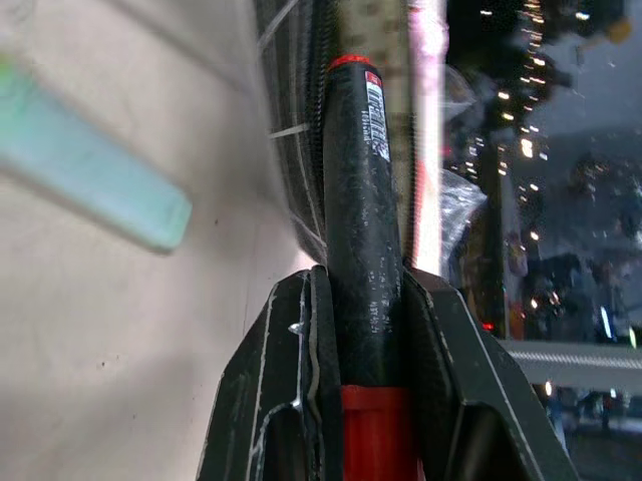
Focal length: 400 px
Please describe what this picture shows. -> A dark gripper holds a black, marker-like object with a red end, with a blurred teal object on a pale surface to the left and a dark, cluttered scene with small lights to the right.
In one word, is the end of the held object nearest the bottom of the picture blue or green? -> Red
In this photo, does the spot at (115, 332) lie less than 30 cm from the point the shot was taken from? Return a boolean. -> True
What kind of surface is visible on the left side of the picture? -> It is a pale, off-white surface with a few small dark specks.
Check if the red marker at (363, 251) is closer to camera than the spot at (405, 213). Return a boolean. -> True
